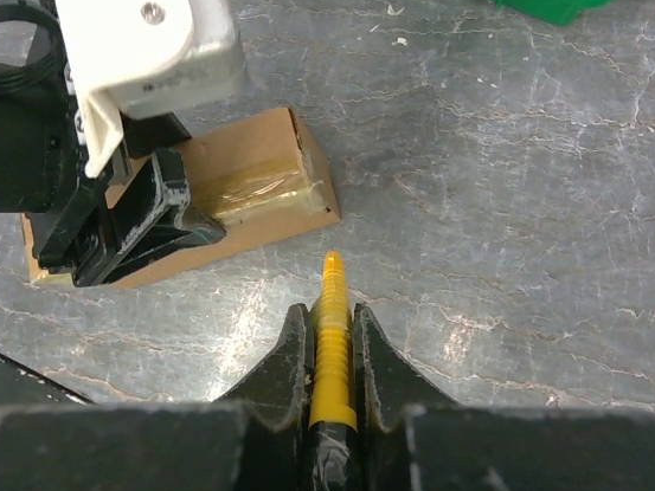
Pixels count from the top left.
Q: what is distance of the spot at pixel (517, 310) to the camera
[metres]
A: 0.32
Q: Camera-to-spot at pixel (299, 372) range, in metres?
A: 0.09
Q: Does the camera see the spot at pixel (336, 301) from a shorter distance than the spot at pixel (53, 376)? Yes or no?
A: yes
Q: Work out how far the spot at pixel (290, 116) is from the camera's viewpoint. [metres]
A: 0.27
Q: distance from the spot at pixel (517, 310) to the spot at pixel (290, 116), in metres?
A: 0.20
